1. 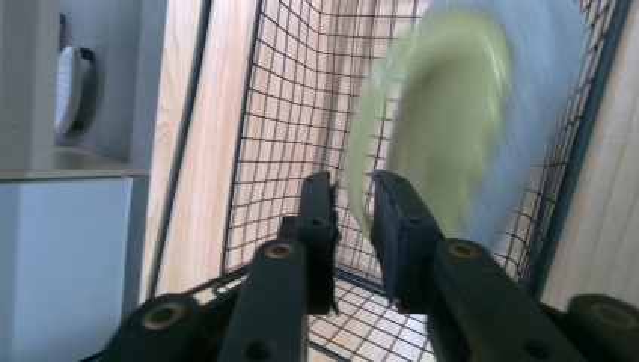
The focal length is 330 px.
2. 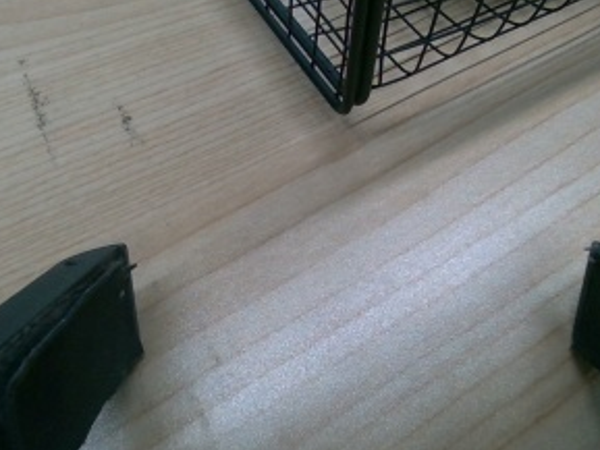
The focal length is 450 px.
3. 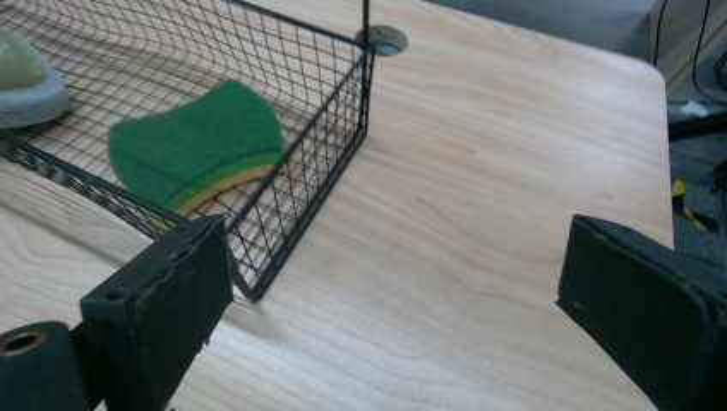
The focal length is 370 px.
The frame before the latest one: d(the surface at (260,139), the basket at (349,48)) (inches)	1.4
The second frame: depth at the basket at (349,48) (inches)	4.0
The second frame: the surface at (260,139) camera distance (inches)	4.9
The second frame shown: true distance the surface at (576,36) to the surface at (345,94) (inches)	3.3
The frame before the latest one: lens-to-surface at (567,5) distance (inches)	5.8
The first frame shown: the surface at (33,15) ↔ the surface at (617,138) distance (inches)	51.0
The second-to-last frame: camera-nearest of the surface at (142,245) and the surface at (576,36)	surface at (142,245)
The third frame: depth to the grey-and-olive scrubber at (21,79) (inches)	9.4
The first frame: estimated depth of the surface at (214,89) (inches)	11.5
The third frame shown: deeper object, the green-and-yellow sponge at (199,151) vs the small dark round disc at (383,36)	small dark round disc
